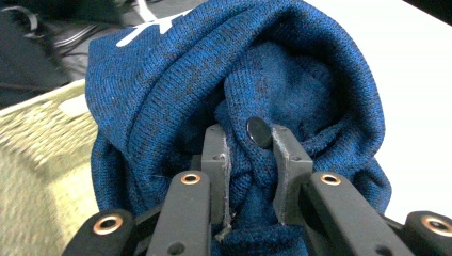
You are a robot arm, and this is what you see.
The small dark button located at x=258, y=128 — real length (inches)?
0.5
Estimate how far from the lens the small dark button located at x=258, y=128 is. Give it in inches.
3.5
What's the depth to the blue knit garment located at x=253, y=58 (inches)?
3.5
